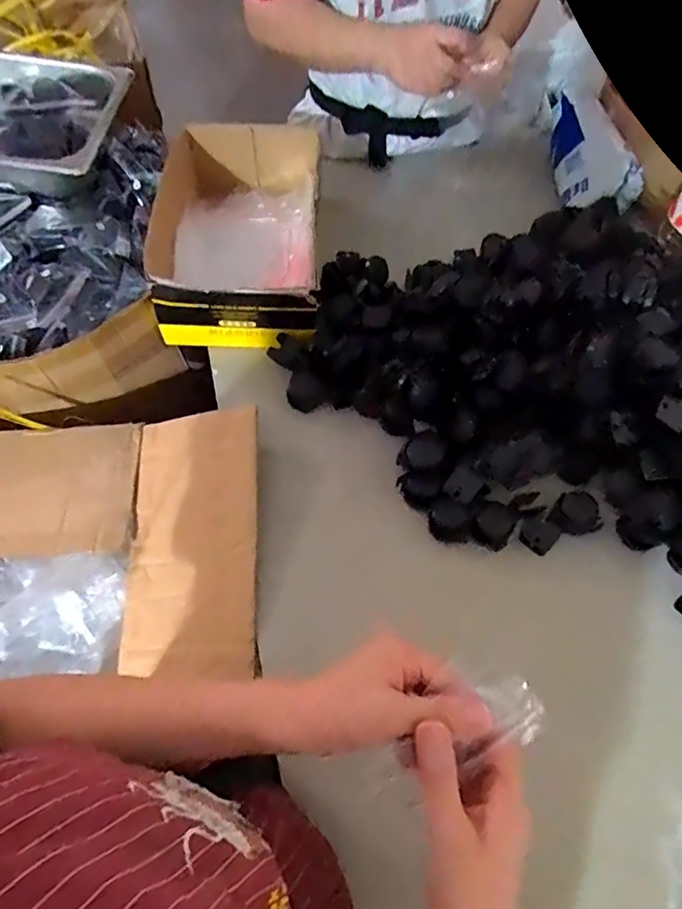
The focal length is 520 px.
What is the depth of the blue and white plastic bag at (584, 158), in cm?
87.8
